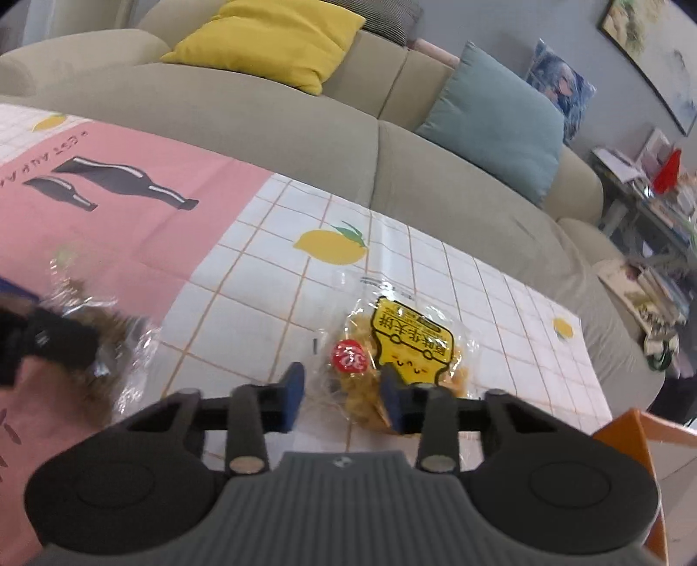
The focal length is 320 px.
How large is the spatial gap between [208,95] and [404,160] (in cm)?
38.6

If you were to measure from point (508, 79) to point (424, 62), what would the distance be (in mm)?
278

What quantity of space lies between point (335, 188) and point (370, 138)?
296mm

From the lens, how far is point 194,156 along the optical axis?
0.317 m

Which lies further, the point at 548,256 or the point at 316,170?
the point at 548,256

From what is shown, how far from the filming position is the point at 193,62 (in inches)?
23.90

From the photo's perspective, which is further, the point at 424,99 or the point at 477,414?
the point at 424,99

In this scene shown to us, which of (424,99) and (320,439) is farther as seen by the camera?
(424,99)

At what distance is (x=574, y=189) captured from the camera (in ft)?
3.203

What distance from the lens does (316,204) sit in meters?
0.331

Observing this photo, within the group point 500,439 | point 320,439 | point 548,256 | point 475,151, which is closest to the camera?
point 500,439

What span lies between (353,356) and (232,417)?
0.319 ft

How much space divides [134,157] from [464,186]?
1.851 ft

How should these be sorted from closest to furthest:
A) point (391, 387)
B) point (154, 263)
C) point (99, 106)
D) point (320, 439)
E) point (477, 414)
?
point (477, 414)
point (391, 387)
point (320, 439)
point (154, 263)
point (99, 106)

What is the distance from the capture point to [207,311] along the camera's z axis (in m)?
0.187

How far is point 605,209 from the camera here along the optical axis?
1072 millimetres

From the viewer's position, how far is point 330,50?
701 millimetres

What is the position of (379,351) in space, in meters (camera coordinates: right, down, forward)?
(0.019, 0.031, 0.174)

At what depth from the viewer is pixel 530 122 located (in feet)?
2.606

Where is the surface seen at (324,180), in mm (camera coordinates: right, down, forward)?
(-26, -145, 403)

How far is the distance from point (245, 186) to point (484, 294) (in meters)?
0.279

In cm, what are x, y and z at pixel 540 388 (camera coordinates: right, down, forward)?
(18.7, 9.0, 26.2)

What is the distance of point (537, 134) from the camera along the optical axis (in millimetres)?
802
